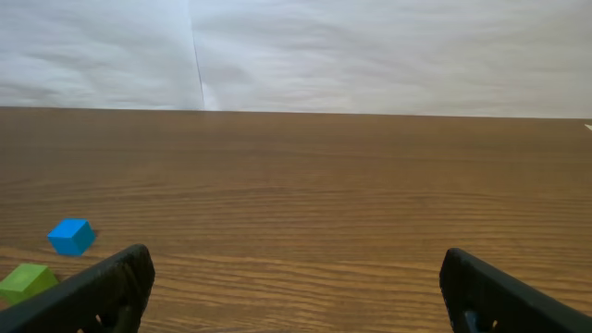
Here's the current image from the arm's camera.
direct distance the small blue cube at (70, 237)–the green cube at (31, 278) (centimeters) ... 5
the small blue cube at (70, 237) depth (centimeters) ... 31
the small blue cube at (70, 237) est. width (centimeters) ... 4
